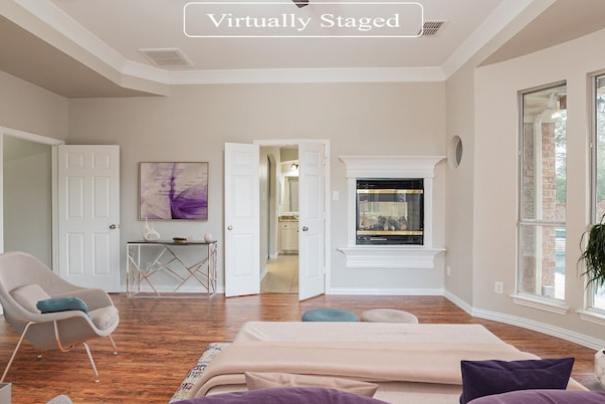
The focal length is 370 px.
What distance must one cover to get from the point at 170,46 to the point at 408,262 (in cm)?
398

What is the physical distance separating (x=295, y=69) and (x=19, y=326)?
3988mm

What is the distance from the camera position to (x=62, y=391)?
2539 millimetres

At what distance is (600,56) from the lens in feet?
10.5

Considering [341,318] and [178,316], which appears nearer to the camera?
[341,318]

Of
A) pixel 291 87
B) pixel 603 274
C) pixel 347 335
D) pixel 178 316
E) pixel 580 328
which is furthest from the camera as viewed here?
pixel 291 87

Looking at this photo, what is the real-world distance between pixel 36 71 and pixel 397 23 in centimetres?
392

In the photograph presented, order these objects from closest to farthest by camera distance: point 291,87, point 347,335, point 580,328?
point 347,335 < point 580,328 < point 291,87

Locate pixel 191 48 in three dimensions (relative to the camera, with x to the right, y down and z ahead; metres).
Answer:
(-1.27, -1.76, 4.25)

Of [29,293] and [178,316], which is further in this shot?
[178,316]

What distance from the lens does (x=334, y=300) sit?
479cm

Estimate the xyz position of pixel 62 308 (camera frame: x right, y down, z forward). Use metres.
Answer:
(-1.69, 0.74, 2.63)

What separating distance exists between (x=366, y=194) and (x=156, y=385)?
341 cm

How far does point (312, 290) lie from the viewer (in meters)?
4.87

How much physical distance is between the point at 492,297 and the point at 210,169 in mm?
3815

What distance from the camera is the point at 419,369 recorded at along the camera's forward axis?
1.63 metres

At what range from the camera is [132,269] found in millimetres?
5142

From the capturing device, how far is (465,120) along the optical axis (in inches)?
173

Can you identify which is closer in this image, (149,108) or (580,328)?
(580,328)

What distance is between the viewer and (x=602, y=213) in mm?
3229

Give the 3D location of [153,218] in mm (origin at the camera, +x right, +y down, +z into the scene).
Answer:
(-2053, 227, 5131)

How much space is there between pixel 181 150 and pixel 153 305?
2062 millimetres

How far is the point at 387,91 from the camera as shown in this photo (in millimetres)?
4997
